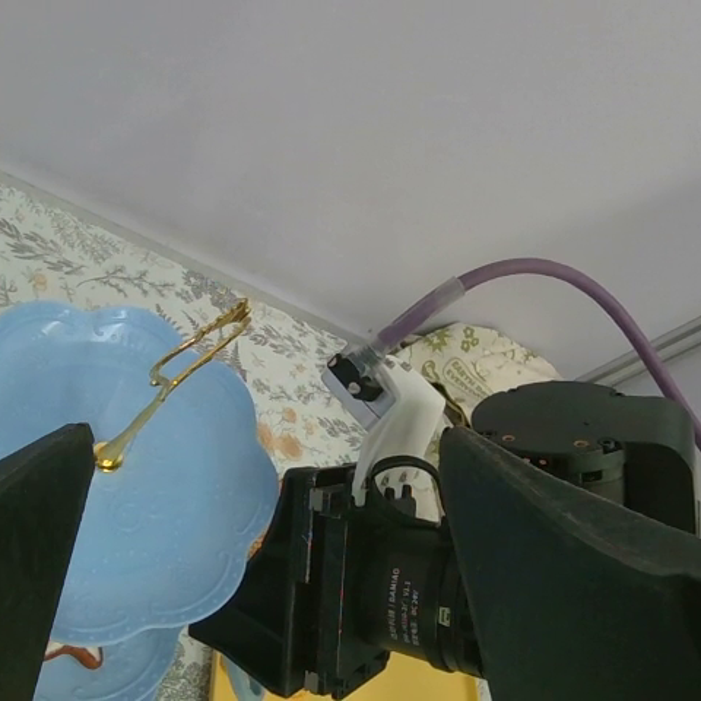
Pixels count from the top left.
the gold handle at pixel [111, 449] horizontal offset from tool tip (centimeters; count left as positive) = 7.0
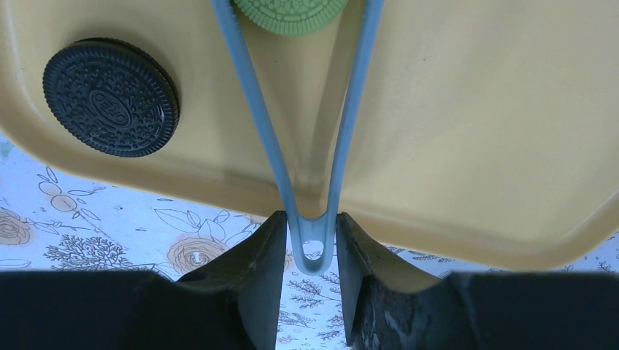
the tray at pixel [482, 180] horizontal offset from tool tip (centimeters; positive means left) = -9.0
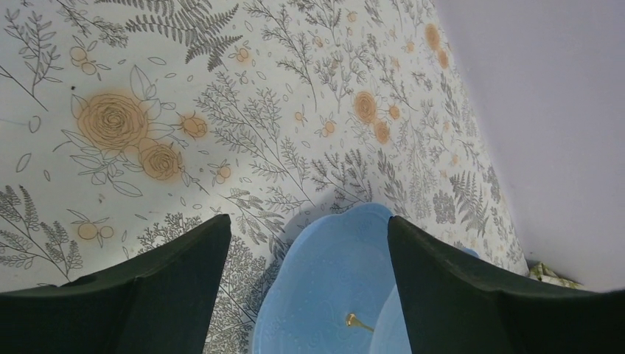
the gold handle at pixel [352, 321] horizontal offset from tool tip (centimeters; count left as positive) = -4.4
